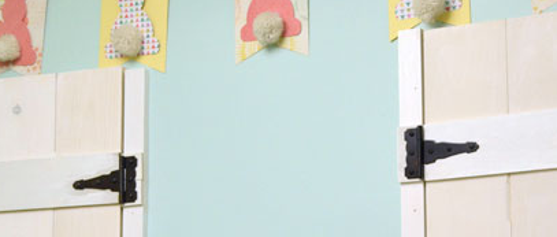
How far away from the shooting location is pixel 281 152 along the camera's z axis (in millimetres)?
2930

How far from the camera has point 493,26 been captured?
2460mm

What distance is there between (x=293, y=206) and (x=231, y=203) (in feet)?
0.58

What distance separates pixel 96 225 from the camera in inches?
115

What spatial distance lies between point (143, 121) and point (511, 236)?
1058 millimetres

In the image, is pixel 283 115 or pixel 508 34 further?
pixel 283 115

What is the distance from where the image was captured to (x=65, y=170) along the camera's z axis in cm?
297

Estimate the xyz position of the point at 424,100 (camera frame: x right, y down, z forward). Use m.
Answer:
(0.32, -0.04, 2.53)

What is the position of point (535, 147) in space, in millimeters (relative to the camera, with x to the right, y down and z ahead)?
(532, 60, 2360)

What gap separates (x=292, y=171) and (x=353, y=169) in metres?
0.17

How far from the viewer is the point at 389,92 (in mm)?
2791

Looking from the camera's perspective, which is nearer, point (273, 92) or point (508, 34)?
point (508, 34)

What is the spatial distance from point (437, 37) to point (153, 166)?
0.91 m

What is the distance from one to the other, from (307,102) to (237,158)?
24 cm

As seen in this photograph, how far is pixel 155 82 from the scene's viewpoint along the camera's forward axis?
10.3ft

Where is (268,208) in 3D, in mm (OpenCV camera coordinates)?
(-24, 228, 2919)

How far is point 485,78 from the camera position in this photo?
96.6 inches

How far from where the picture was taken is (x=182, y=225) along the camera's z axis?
3.01 m

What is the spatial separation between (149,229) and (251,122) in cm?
39

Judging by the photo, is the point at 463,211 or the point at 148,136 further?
the point at 148,136

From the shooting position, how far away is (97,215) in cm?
293
